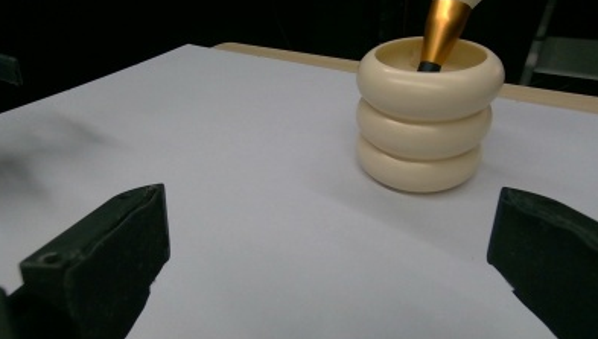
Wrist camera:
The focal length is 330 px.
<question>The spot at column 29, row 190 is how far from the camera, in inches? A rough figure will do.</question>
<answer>13</answer>
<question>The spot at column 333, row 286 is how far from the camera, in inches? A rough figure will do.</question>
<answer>8</answer>
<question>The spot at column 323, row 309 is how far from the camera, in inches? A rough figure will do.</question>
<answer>8</answer>
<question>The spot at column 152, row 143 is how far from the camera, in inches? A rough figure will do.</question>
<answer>15</answer>
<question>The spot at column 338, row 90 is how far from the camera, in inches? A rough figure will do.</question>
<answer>17</answer>
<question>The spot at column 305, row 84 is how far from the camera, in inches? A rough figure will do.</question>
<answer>18</answer>
